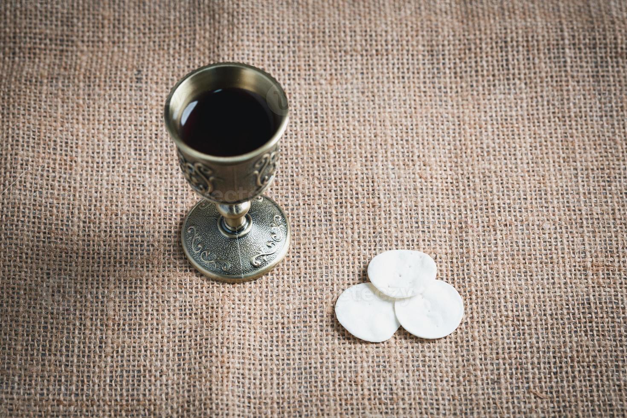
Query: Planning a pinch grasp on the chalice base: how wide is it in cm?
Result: 4.7 centimeters
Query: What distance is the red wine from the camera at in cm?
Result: 32.0 centimeters
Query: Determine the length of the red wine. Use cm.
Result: 3.7 centimeters
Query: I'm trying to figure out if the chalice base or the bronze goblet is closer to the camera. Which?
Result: the bronze goblet
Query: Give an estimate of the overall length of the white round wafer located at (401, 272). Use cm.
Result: 2.9 centimeters
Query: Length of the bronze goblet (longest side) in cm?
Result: 8.4 centimeters
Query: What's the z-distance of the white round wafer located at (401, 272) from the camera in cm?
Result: 36.8 centimeters
